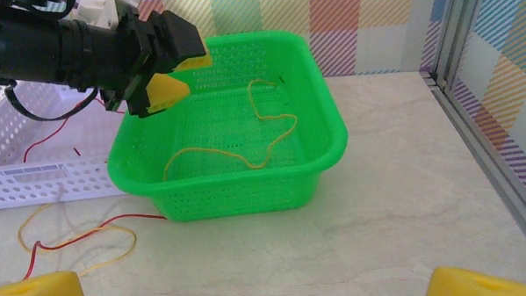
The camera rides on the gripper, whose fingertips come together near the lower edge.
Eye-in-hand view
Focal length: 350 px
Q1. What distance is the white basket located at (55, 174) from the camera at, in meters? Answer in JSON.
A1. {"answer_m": 0.43}

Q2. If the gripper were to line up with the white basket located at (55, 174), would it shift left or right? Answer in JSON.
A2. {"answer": "left"}

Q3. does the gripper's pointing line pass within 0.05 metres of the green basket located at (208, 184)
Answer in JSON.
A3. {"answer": false}

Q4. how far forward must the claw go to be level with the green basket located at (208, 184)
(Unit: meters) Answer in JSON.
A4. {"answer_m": 0.22}

